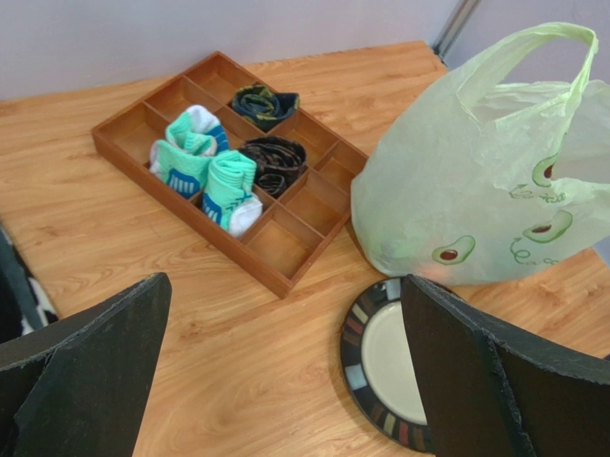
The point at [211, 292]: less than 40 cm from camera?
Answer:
No.
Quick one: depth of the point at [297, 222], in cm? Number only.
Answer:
57.3
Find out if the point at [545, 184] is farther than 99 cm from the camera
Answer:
No.
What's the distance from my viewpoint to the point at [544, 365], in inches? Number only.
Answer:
3.0
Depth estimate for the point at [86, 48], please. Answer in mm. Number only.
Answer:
580
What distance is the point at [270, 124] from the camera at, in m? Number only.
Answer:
0.628
